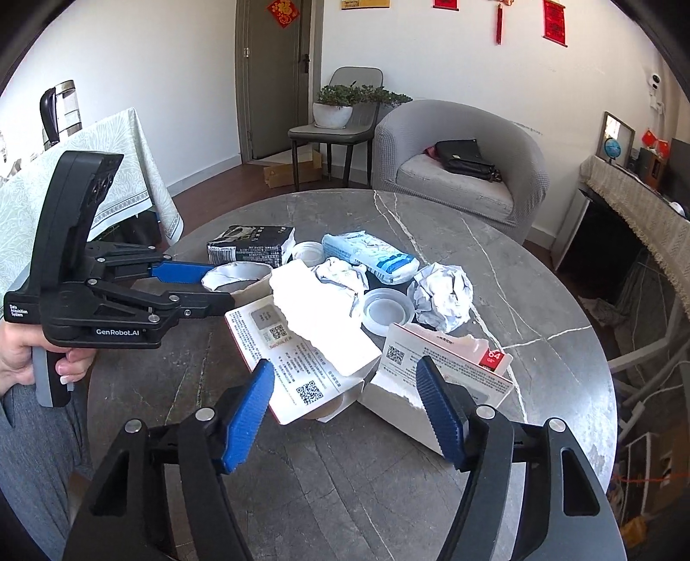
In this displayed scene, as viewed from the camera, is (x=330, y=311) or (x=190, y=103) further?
(x=190, y=103)

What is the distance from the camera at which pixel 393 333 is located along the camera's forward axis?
14.3 centimetres

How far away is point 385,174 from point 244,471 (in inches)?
41.42

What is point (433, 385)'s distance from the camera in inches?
3.58

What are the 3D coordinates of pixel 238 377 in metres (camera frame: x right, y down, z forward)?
(-0.068, 0.056, 0.156)

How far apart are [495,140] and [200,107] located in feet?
6.814

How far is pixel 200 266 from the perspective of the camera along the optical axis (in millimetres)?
198

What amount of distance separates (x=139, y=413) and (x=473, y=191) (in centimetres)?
107.4

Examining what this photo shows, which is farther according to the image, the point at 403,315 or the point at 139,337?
the point at 403,315

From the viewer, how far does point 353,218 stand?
0.308m

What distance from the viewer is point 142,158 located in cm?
46.5

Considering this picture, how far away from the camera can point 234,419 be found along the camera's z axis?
71 mm

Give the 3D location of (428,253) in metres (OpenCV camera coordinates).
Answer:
(0.087, -0.039, 0.262)

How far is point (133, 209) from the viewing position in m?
0.495

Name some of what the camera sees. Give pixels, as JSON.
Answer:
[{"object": "torn carton", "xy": [311, 345]}]

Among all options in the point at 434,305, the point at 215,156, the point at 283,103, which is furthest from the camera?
the point at 283,103

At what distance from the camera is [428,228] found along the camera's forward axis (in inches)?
11.81

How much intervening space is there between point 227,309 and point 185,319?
1.77 inches
